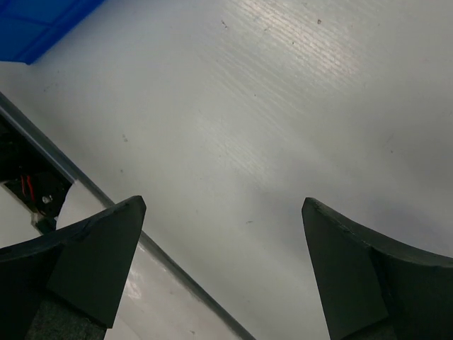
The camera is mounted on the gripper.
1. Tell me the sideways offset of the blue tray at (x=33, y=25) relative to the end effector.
left 18.9 centimetres
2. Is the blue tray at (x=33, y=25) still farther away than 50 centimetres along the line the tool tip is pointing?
no
